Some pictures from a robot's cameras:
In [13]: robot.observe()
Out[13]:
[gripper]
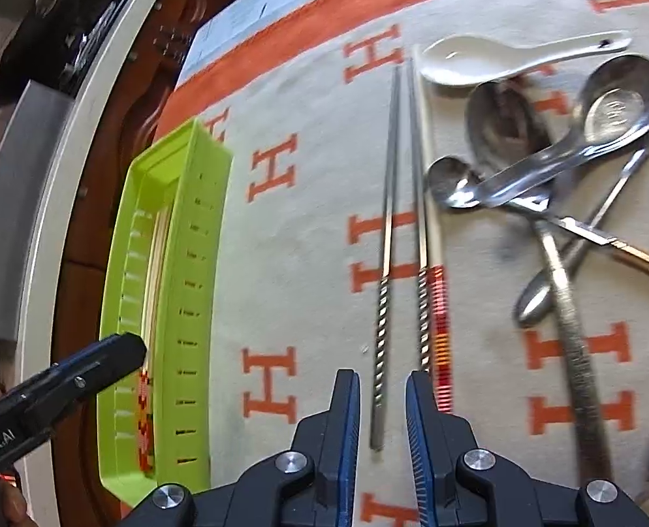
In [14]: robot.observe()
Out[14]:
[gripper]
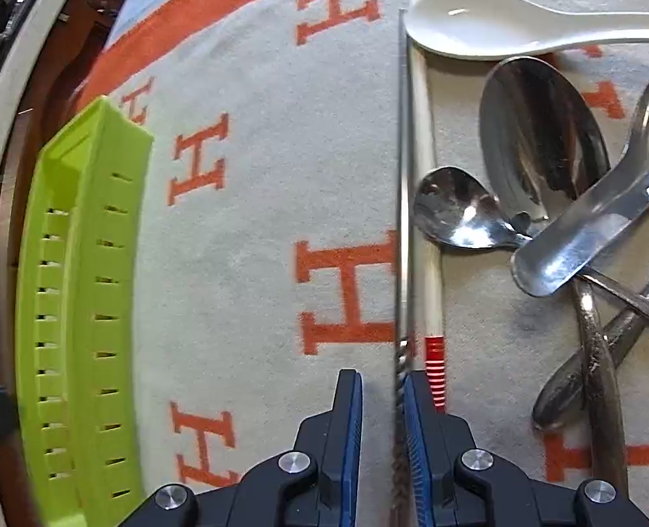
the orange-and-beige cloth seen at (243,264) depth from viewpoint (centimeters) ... 17.5
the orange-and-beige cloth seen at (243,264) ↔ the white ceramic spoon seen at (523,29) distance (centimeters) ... 15.1
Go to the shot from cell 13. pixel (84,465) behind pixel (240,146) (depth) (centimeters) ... 7.9
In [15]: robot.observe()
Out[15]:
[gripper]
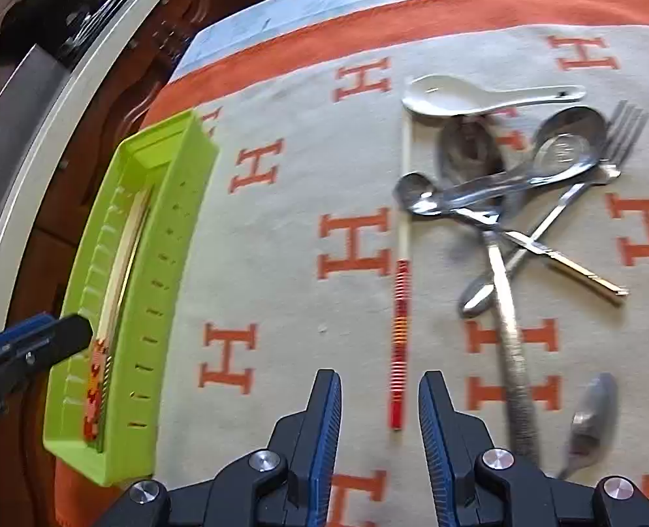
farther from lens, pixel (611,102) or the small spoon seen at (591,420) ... pixel (611,102)
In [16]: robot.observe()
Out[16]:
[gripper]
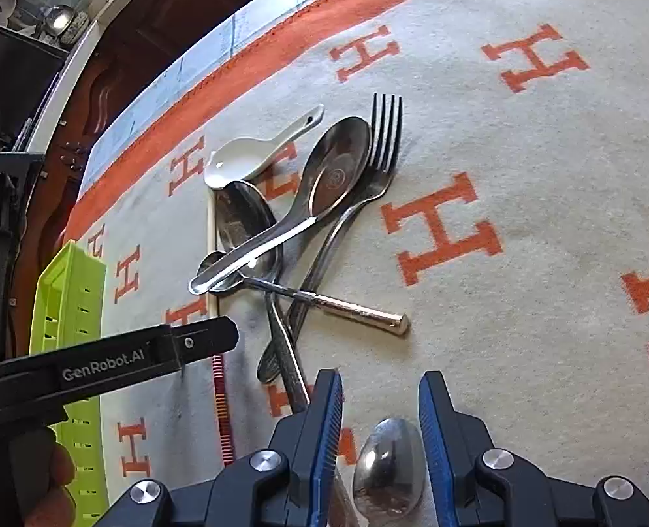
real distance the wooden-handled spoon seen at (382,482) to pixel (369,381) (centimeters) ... 4.6
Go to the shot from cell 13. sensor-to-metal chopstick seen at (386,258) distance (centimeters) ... 20.4
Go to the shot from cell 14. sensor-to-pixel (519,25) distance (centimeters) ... 11.9
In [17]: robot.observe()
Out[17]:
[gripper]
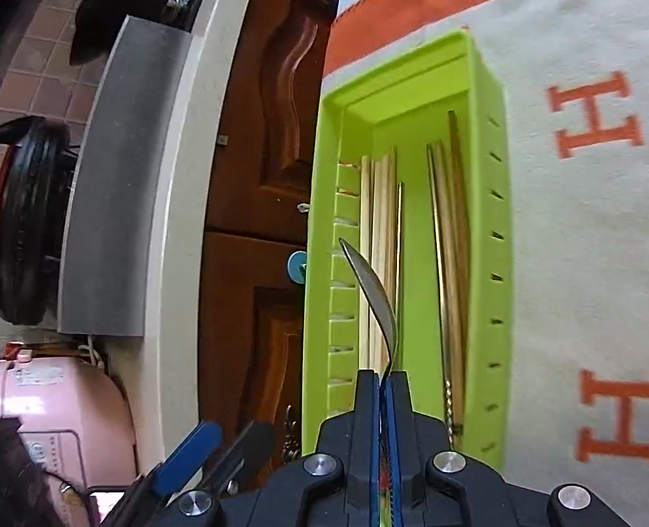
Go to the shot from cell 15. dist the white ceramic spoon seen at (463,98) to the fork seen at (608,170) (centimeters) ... 10.5
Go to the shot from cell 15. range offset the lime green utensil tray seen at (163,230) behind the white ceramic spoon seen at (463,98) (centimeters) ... 4.5
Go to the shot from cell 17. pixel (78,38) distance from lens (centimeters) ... 50.5
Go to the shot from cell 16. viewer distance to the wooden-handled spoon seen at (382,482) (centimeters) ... 13.7
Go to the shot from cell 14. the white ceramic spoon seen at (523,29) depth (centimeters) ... 11.9
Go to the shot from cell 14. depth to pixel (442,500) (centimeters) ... 6.7
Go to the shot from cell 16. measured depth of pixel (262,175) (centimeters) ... 25.6
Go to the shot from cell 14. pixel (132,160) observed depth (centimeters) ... 22.1
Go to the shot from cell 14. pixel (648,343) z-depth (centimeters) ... 9.0
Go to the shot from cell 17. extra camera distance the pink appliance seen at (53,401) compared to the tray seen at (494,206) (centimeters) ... 16.8
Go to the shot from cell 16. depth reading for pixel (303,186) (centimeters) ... 22.2
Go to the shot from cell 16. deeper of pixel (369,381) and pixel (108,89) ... pixel (108,89)
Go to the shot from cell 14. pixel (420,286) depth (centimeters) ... 13.2
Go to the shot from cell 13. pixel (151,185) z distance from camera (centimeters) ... 36.8
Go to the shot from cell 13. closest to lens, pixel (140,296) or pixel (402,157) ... pixel (402,157)
